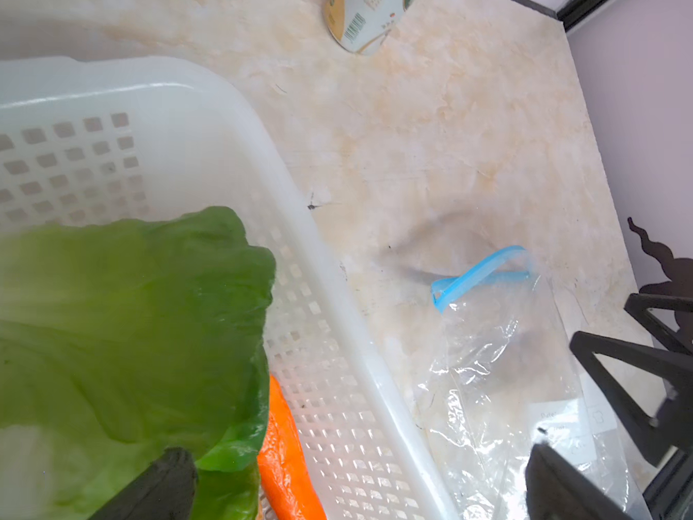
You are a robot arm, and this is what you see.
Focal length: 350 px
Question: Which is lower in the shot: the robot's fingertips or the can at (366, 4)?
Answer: The robot's fingertips.

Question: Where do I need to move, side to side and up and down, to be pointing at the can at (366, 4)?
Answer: Right by 1.3 cm, then up by 14.5 cm.

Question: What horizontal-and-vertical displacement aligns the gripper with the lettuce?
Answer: Left by 10.0 cm, then up by 1.2 cm.

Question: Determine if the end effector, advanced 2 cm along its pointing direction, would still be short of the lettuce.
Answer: Yes.

